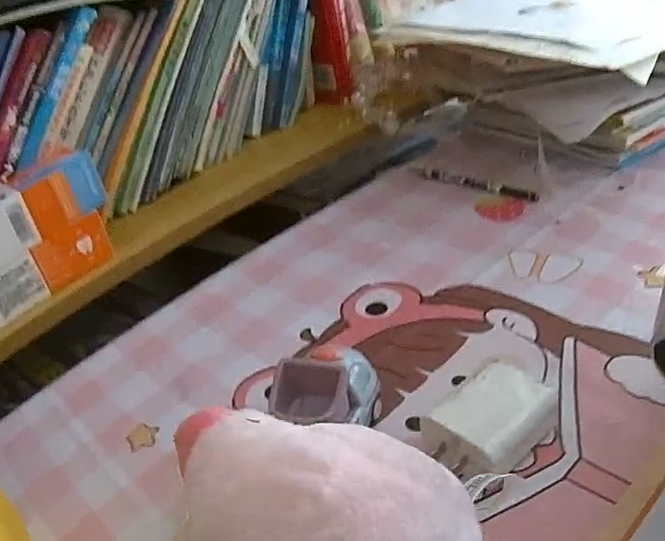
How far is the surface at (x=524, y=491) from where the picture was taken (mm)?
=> 264 mm
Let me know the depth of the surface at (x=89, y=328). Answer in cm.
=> 52.2 cm
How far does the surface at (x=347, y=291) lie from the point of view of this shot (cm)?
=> 42.2 cm
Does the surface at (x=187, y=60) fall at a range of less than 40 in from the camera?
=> yes
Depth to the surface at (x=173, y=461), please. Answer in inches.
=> 12.7 in
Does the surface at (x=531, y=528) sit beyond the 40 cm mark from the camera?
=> no
